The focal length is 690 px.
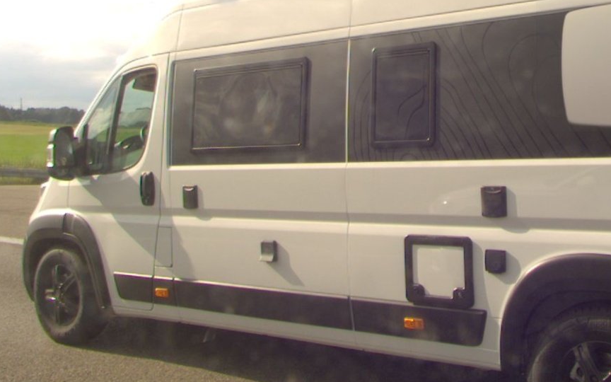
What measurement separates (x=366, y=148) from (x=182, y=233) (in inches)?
60.5

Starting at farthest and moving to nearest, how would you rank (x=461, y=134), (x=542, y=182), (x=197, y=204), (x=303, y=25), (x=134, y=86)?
1. (x=134, y=86)
2. (x=197, y=204)
3. (x=303, y=25)
4. (x=461, y=134)
5. (x=542, y=182)

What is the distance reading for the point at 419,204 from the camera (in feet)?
11.6

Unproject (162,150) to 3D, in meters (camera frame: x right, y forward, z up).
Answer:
(-0.94, 4.76, 0.26)

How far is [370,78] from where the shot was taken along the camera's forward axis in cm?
369

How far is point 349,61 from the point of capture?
3713 millimetres

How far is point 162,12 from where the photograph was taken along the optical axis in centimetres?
478

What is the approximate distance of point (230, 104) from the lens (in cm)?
487

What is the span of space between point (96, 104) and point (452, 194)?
9.86ft

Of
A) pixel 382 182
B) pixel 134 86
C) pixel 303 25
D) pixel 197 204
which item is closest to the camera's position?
pixel 382 182

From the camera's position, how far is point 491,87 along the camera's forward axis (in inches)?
131

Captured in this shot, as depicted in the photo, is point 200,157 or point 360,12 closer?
point 360,12

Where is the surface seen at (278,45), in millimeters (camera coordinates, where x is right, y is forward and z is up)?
(-158, 4144, 835)

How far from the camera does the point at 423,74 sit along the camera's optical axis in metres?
3.94

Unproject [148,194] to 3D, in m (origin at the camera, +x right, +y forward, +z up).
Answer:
(-1.03, 4.80, -0.01)

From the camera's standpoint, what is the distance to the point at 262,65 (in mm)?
4194

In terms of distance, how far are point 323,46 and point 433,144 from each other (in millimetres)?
892

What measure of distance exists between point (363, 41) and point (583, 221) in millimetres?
1498

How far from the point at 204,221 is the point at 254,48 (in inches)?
43.3

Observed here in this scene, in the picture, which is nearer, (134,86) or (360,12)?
(360,12)

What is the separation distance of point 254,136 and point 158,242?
0.96 metres

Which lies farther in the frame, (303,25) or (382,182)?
(303,25)

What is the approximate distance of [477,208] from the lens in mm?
3338
